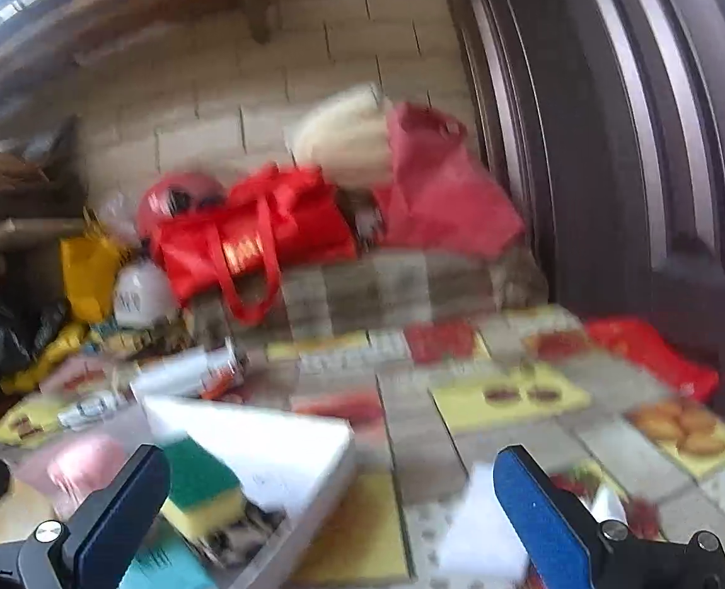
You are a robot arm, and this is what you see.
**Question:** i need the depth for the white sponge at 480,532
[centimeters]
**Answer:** 17.9

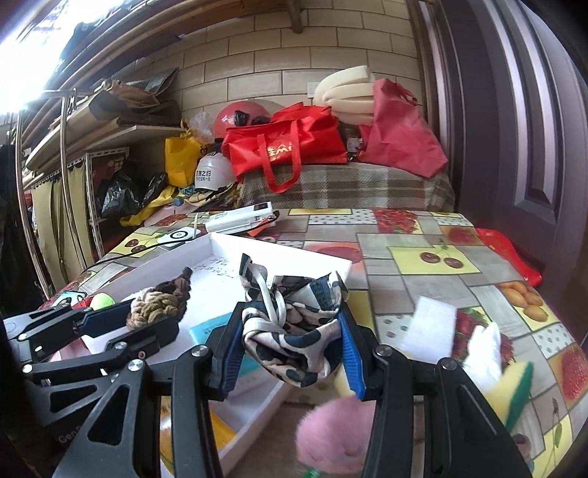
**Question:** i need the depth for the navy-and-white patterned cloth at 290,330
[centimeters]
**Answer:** 10.3

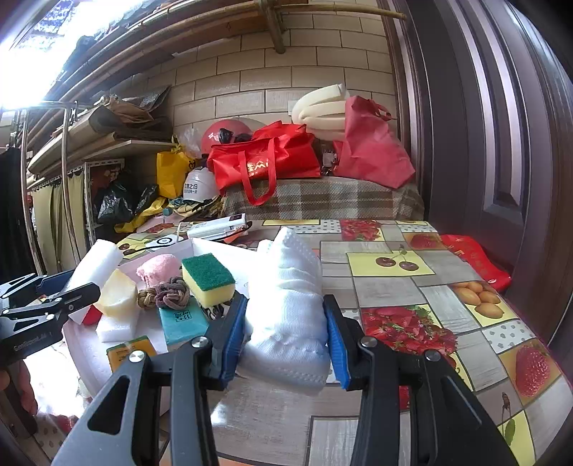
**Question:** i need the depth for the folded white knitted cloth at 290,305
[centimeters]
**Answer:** 9.6

